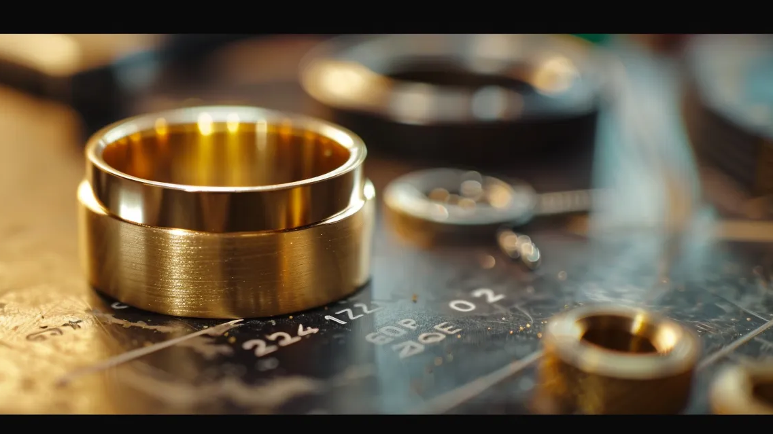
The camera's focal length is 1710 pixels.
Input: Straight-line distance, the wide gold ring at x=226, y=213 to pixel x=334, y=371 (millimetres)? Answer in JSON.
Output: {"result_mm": 14}
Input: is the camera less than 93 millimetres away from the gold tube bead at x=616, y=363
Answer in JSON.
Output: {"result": false}
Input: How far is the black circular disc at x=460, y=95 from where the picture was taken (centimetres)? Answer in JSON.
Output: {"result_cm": 17.6}
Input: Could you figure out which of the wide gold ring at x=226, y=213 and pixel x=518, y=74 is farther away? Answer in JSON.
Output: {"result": "pixel x=518, y=74"}
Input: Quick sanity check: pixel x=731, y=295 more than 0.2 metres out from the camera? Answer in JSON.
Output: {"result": false}
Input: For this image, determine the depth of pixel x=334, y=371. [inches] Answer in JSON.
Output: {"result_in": 4.9}
